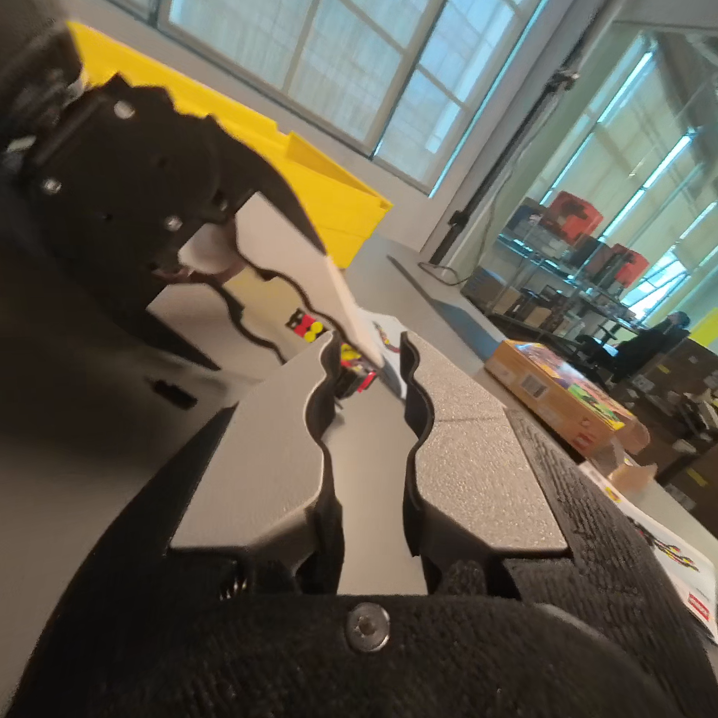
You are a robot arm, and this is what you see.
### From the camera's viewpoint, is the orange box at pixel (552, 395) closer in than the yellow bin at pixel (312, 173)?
No.

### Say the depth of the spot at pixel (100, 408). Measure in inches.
6.9in.

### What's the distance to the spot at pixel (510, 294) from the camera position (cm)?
377.6cm.

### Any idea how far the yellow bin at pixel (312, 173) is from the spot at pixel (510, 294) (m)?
3.817m.

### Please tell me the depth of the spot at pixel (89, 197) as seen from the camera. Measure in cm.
14.9cm.

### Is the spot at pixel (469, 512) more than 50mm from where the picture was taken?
Yes.

